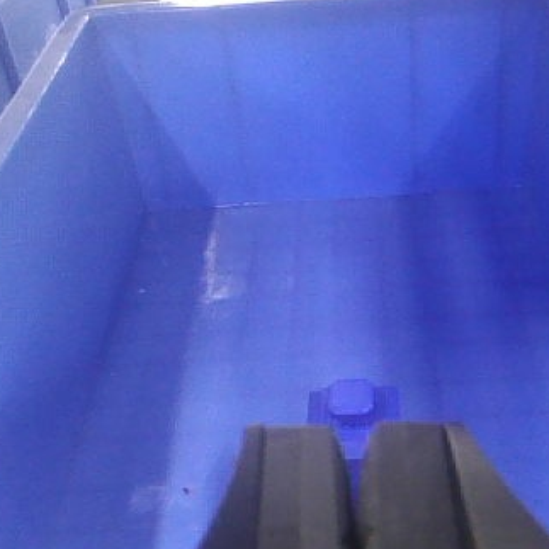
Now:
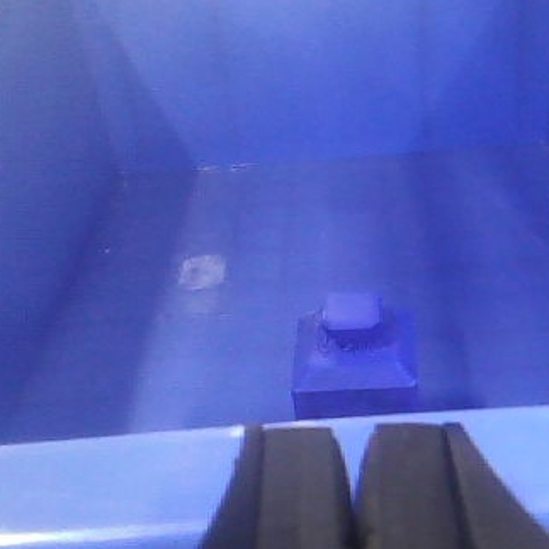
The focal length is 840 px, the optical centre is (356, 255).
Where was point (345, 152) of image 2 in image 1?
[345, 193]
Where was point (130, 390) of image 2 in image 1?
[170, 427]
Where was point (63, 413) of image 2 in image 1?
[118, 448]
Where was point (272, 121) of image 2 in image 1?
[282, 168]
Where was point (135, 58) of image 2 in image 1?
[162, 117]
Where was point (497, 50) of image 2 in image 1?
[478, 111]
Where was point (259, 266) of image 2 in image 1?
[272, 309]
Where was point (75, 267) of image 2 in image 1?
[117, 309]
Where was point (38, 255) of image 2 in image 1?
[90, 309]
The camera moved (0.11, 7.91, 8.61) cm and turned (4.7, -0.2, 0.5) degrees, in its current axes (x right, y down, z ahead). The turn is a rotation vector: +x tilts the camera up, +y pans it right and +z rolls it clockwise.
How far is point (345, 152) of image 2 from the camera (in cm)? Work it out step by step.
Same point in image 1: (345, 193)
Lens distortion: small
With the camera's turn undone = (345, 193) rotated by (-4.7, 0.2, -0.5) degrees = (348, 262)
Parallax in y = 262 - 152 = 110 px
Pixels from centre = 262 - 255 = 7 px
Depth = (focal length * move down - pixels from centre * move ahead) / parallax = (840 * 7.91 - 7 * 8.61) / 110 = (6644.4 - 60.27) / 110 = 6584.13 / 110 = 59.9 cm
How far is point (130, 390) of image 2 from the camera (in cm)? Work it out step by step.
Same point in image 1: (170, 427)
Lens distortion: small
With the camera's turn undone = (170, 427) rotated by (-4.7, 0.2, -0.5) degrees = (171, 502)
Parallax in y = 502 - 390 = 112 px
Pixels from centre = 502 - 255 = 247 px
Depth = (focal length * move down - pixels from centre * move ahead) / parallax = (840 * 7.91 - 247 * 8.61) / 112 = (6644.4 - 2126.67) / 112 = 4517.73 / 112 = 40.3 cm
